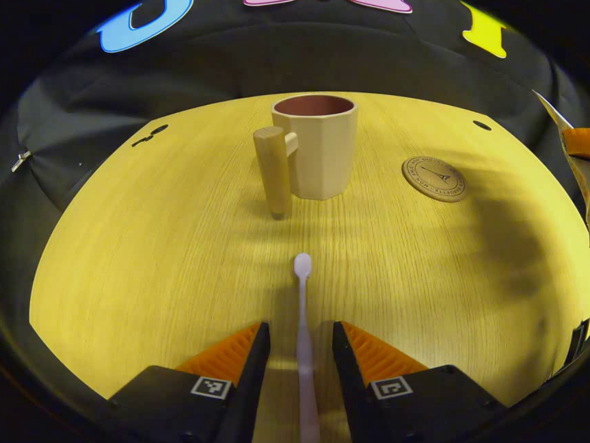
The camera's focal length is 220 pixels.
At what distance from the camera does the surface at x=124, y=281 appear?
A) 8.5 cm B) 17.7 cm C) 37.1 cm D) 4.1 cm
B) 17.7 cm
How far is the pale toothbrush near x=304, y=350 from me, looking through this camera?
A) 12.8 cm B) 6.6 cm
A) 12.8 cm
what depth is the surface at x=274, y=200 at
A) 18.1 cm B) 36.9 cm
A) 18.1 cm
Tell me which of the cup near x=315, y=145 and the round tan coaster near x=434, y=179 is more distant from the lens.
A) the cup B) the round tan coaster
B) the round tan coaster
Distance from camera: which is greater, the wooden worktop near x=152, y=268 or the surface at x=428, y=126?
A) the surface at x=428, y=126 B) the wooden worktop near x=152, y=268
A) the surface at x=428, y=126
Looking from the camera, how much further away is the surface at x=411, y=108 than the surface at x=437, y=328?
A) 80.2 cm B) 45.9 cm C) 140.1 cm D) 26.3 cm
D) 26.3 cm
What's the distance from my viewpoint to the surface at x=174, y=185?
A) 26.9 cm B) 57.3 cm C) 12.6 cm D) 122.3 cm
A) 26.9 cm
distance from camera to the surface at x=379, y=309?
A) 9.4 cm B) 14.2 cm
B) 14.2 cm
